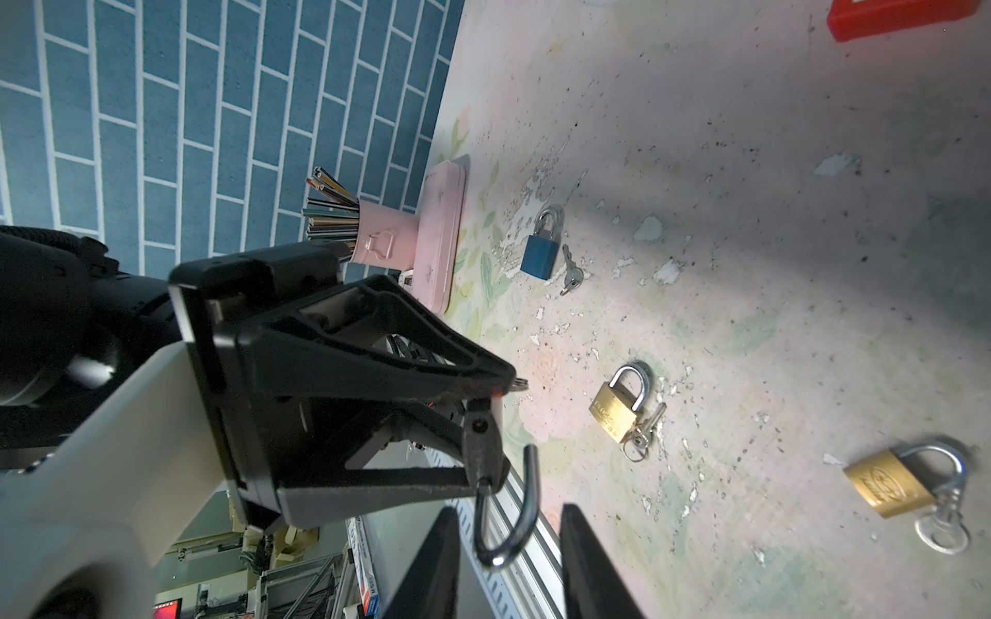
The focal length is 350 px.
1. In this image, how far are the gripper's fingertips from the blue padlock?
275 millimetres.
2. By how much should the gripper move forward to bring its tips level with the small key near (573,276)?
236 millimetres.
3. distance left right from fingers to the small key near (573,276)?
66 millimetres to the right.
